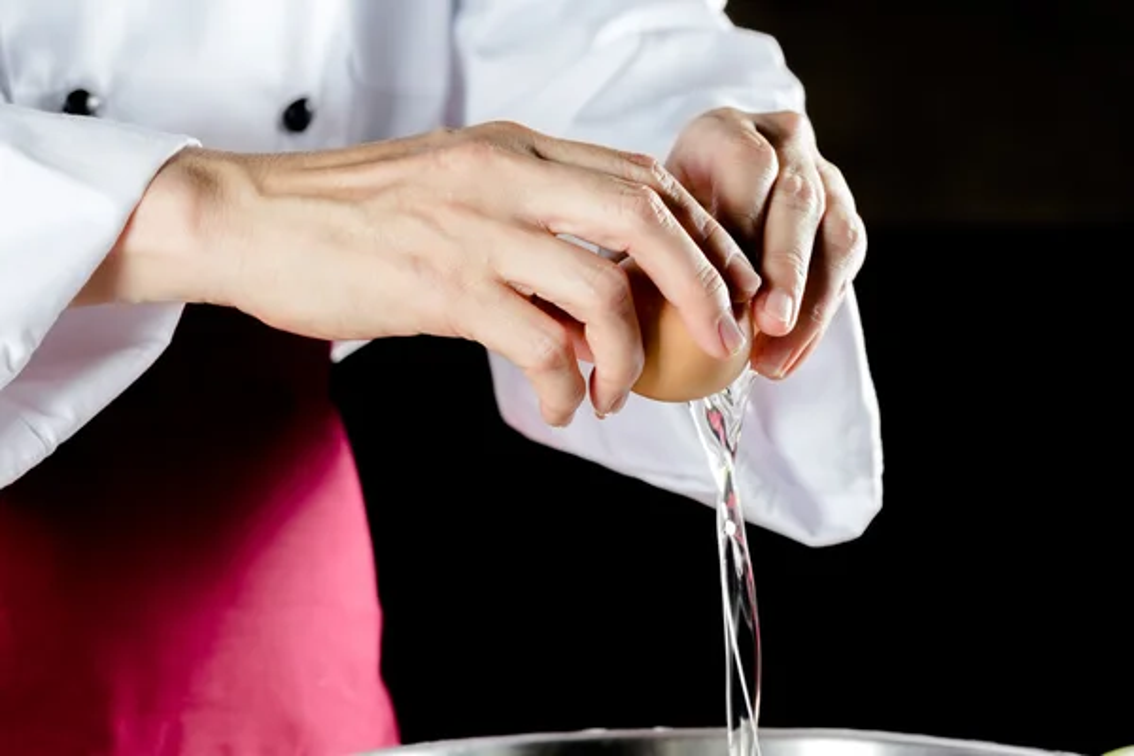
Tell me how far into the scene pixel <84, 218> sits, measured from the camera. 757 mm.
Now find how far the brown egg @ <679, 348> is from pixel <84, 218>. 171 mm.
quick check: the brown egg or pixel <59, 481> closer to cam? The brown egg.
